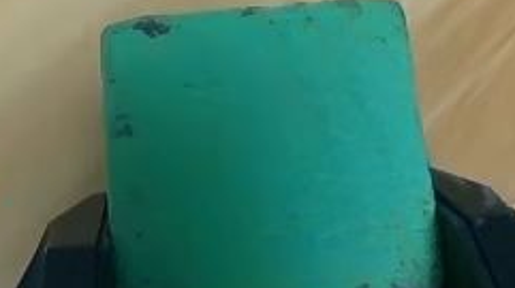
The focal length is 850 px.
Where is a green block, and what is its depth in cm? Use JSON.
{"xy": [268, 158], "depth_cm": 10.8}
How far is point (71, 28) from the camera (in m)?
0.166
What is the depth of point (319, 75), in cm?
11.1
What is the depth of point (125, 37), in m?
0.114
